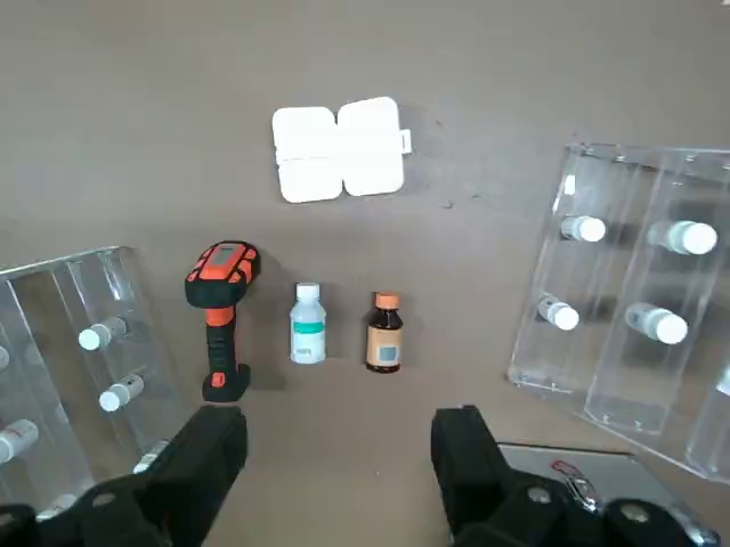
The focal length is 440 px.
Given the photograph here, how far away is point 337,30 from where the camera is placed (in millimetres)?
526

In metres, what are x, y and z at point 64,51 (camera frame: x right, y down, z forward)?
(-0.378, -0.282, 0.544)

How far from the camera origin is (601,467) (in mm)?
566

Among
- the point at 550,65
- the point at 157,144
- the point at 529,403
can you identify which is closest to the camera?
the point at 550,65

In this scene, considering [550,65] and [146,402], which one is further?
[146,402]

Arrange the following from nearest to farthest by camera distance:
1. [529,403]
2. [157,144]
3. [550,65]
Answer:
[550,65] < [157,144] < [529,403]

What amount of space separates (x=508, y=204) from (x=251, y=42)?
1.225 ft

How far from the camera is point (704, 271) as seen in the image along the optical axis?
1.807 feet

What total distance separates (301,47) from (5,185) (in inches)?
16.95

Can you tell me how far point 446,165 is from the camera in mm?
551

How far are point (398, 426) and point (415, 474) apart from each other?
0.078 m

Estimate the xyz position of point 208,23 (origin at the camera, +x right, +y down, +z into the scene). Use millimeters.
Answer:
(-195, -310, 531)

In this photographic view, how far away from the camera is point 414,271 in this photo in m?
0.576

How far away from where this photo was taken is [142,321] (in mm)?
603

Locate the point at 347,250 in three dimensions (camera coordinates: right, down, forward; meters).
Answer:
(-0.028, -0.036, 0.574)

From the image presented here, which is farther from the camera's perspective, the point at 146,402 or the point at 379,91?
the point at 146,402

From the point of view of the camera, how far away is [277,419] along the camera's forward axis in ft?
2.038

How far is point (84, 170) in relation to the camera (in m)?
0.569

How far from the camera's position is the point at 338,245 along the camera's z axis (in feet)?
1.883

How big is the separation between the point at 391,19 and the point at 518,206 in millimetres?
273

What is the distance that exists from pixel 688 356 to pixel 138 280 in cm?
73.5

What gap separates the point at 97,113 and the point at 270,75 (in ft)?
0.750

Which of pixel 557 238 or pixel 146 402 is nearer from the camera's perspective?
pixel 557 238
